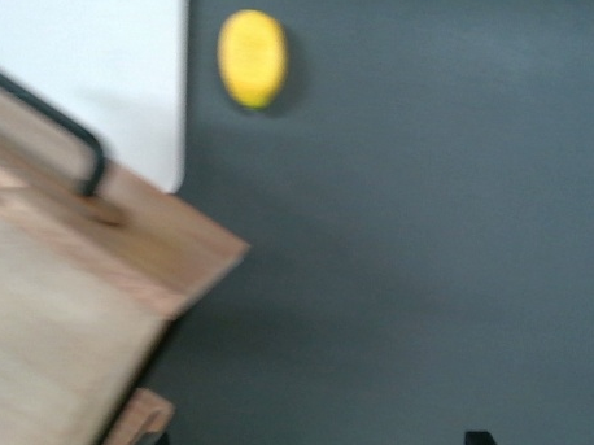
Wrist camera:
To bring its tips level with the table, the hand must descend 38 centimetres.
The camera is 52 centimetres above the table.
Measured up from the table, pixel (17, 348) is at 21 centimetres.
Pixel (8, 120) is 23 centimetres above the table.
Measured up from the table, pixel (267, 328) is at 0 centimetres.
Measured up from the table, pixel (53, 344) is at 21 centimetres.
